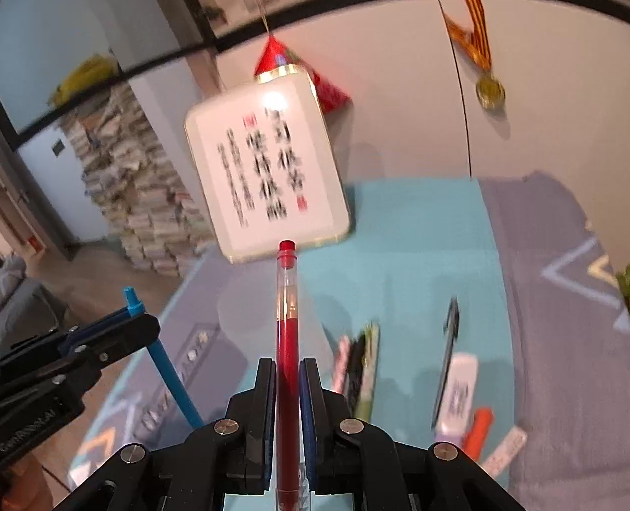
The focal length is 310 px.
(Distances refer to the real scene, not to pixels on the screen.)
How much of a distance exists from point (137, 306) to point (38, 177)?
3.367 meters

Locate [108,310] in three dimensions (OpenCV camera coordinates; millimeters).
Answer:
(-1167, 291, 1431)

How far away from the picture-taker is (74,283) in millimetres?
1943

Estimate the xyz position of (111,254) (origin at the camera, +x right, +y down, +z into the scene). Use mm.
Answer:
(-1570, -43, 2011)

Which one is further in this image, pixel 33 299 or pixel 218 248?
pixel 33 299

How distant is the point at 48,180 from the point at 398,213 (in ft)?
10.337

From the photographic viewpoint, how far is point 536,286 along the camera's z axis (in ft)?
0.840

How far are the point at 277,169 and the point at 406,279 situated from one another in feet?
0.704

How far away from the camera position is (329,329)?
0.979 ft

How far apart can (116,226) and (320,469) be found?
1.737 meters

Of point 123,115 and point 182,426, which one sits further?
point 123,115

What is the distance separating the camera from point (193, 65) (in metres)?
0.576

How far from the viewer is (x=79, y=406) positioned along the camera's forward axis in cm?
8.9

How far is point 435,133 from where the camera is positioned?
0.569 meters

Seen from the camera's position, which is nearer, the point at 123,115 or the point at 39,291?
the point at 123,115

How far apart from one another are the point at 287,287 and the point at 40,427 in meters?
0.126

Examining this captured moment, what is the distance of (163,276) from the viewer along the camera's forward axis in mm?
1502

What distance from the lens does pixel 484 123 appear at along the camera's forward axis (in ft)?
1.664

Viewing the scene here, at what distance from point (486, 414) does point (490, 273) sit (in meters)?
0.159

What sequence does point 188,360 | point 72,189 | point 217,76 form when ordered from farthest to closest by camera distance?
point 72,189 → point 217,76 → point 188,360

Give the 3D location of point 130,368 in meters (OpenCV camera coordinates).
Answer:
(-0.240, 0.144, 0.328)

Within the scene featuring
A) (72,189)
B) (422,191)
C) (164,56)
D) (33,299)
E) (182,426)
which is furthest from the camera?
(72,189)

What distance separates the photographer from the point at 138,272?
1644mm
